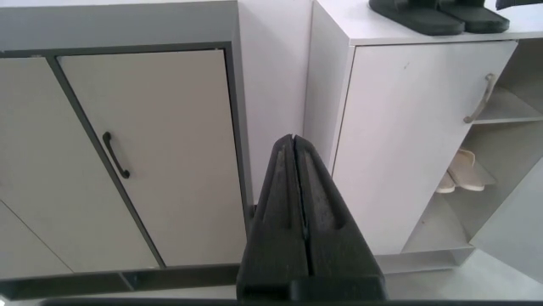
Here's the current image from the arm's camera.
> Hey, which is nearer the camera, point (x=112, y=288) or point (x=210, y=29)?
I'd say point (x=210, y=29).
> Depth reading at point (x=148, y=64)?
About 40.8 centimeters from the camera.
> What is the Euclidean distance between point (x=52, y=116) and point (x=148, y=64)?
They're about 19.1 centimeters apart.
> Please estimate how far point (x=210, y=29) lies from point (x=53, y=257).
It comes to 69.6 centimeters.
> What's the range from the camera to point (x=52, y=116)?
44.6 centimeters, roughly.
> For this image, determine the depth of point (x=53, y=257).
70.0 centimeters.
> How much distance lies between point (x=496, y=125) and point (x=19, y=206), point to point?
Around 114.9 centimeters, point to point.
